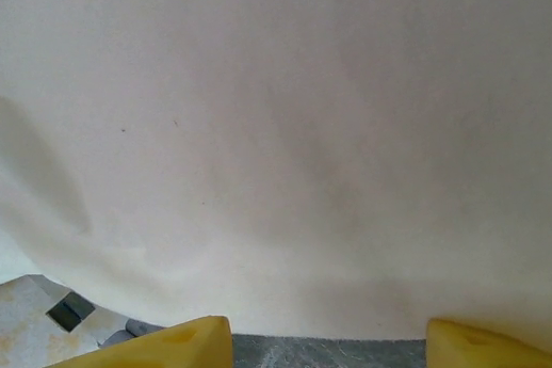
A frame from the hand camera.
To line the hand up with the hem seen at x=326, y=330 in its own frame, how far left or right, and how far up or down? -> 0.2 centimetres left and 2.3 centimetres down
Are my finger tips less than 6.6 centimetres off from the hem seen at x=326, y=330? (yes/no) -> yes
